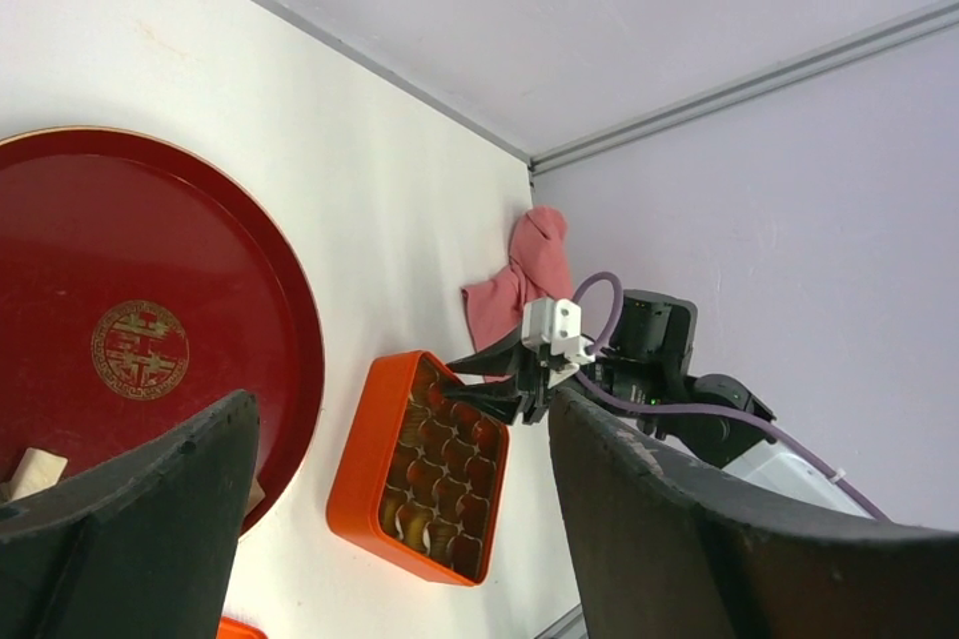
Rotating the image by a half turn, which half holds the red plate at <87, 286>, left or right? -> right
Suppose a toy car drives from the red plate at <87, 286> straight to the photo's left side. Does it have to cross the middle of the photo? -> no
